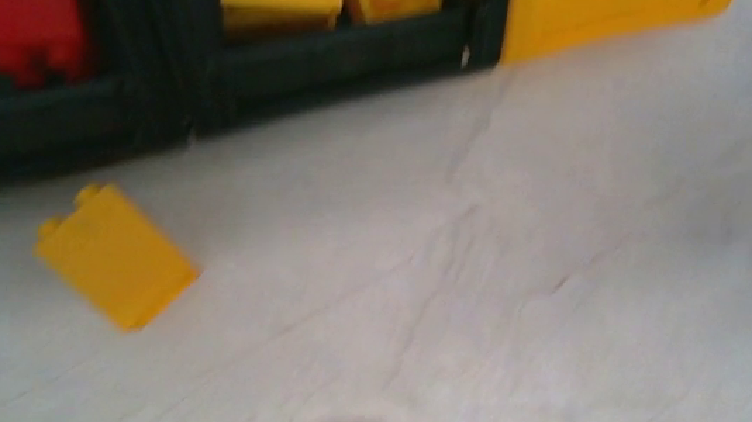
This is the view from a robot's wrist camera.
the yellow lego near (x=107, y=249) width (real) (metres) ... 0.041
